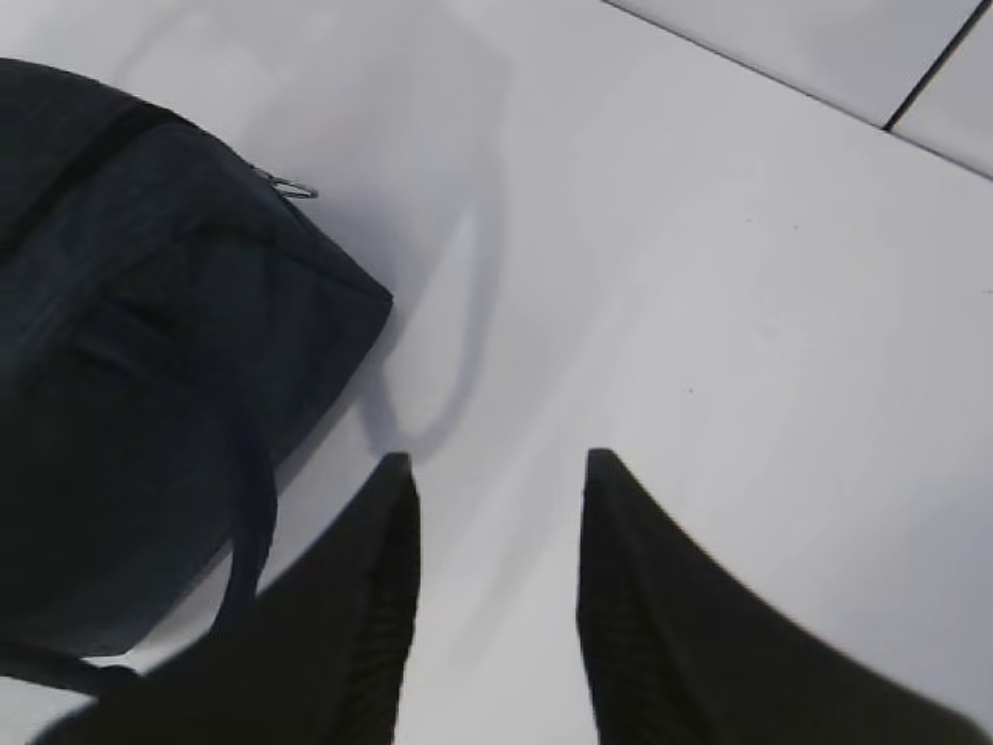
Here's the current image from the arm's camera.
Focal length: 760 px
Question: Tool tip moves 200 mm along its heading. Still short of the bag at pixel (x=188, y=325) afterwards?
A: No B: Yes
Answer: A

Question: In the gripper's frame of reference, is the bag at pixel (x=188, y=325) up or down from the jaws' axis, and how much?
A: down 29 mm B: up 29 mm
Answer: A

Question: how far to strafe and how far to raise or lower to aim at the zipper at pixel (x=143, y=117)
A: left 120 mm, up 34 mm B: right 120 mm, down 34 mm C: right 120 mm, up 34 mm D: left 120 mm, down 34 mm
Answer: A

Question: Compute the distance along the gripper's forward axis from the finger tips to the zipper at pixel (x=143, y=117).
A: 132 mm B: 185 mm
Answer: B

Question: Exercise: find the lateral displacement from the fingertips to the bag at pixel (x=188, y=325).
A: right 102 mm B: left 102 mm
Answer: B

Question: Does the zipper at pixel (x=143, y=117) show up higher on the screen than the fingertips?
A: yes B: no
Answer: A

